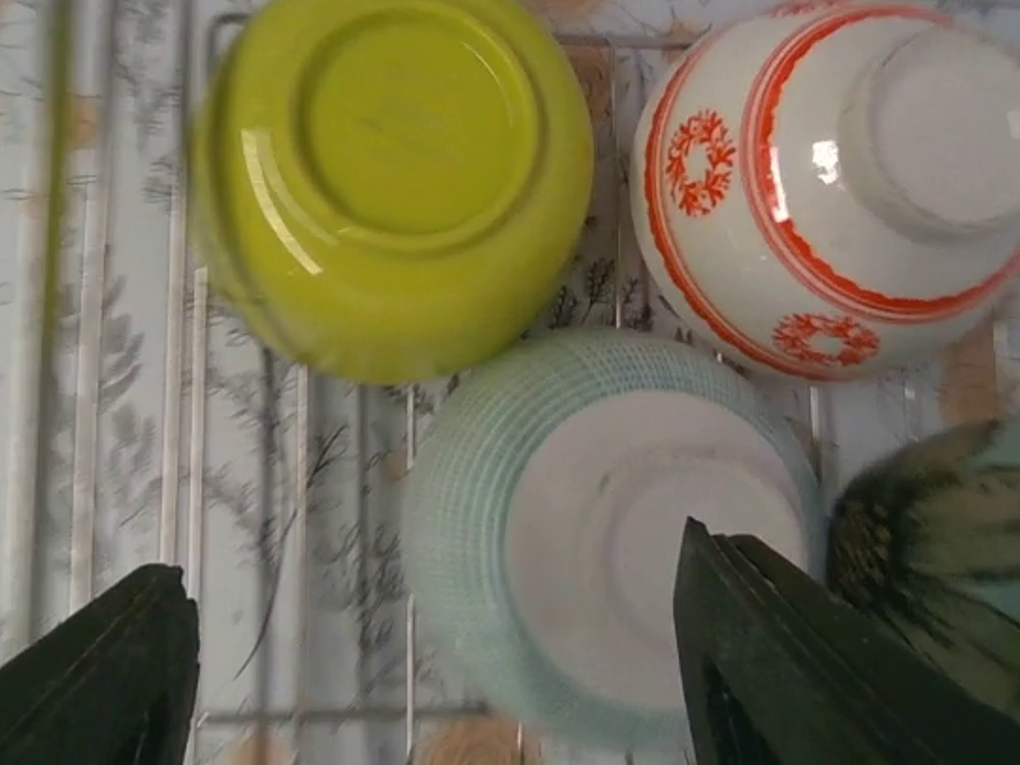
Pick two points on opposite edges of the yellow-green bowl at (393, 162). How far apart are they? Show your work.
Physical size ~ 9.4 cm
Edges: (215, 82), (569, 259)
Apparent size = sqrt((569 - 215)**2 + (259 - 82)**2) = 396 px
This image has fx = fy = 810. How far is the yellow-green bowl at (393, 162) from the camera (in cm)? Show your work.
Distance = focal length * physical size / apparent size = 810 * 9.4 / 396 = 19.2 cm
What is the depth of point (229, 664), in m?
0.238
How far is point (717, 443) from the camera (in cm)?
18.6
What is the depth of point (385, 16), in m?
0.185
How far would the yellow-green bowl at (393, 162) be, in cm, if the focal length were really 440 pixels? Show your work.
Distance = focal length * physical size / apparent size = 440 * 9.4 / 396 = 10.4 cm
